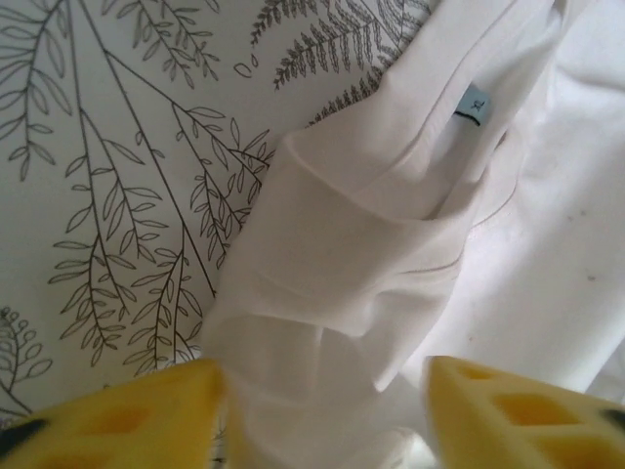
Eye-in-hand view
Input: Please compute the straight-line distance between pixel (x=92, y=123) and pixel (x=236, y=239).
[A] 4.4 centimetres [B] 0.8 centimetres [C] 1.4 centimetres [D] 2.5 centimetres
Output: [A]
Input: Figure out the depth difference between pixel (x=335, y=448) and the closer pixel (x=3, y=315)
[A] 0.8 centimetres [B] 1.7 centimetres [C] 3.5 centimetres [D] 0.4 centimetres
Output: [C]
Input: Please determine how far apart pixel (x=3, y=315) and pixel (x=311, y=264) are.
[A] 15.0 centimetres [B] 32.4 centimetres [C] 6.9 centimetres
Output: [C]
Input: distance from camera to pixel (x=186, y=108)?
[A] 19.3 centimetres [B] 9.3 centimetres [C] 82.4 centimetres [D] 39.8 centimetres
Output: [B]
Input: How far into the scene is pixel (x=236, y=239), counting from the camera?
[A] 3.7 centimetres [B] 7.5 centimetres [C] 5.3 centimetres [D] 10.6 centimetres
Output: [D]
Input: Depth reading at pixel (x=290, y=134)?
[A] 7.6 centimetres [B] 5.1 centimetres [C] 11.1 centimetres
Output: [C]
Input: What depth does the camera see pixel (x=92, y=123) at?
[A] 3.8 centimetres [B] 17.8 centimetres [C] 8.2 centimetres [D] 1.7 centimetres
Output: [C]
